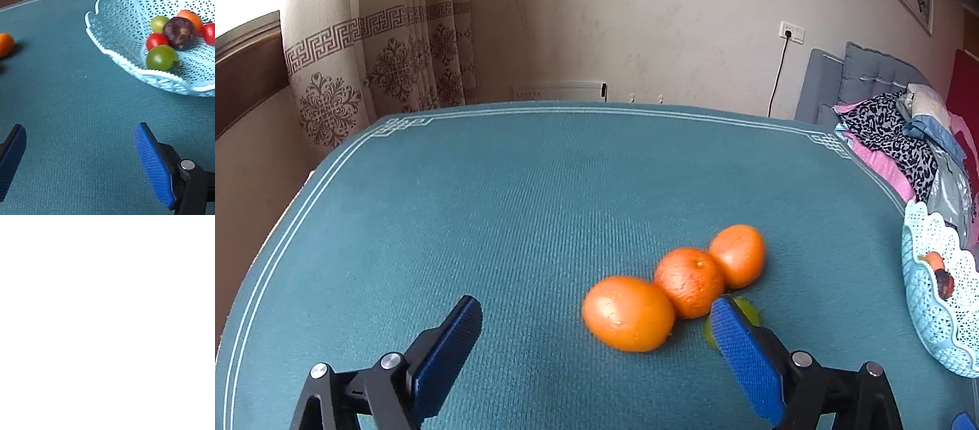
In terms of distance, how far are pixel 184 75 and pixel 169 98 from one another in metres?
0.033

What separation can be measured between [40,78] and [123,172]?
0.489ft

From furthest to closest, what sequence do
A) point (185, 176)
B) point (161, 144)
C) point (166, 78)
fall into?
point (166, 78)
point (161, 144)
point (185, 176)

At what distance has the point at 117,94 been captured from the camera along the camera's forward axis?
195mm

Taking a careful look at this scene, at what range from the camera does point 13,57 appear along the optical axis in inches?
10.33

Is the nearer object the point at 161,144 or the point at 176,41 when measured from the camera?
the point at 161,144

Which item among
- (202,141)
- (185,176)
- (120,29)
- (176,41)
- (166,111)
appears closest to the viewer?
(185,176)

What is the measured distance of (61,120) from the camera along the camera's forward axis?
0.183 metres

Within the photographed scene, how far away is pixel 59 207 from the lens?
5.11 inches

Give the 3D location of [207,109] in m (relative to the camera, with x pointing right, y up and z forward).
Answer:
(0.094, -0.005, 0.167)

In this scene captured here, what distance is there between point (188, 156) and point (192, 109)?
0.048 metres

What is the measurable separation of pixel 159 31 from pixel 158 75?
5.36 inches

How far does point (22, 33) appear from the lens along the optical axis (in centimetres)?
30.9

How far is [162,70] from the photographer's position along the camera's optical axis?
0.170 m

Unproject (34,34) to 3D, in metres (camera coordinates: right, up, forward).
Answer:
(-0.123, 0.123, 0.299)

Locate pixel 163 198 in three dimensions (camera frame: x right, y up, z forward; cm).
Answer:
(2.5, -4.0, 7.7)

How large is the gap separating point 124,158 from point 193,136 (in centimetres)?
6.0

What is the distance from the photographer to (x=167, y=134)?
15.8cm

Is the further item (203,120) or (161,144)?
(203,120)

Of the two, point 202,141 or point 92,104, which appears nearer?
point 202,141

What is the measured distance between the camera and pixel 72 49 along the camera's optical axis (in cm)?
25.5

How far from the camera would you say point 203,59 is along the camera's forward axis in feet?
0.668

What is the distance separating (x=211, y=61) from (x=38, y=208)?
22.7cm
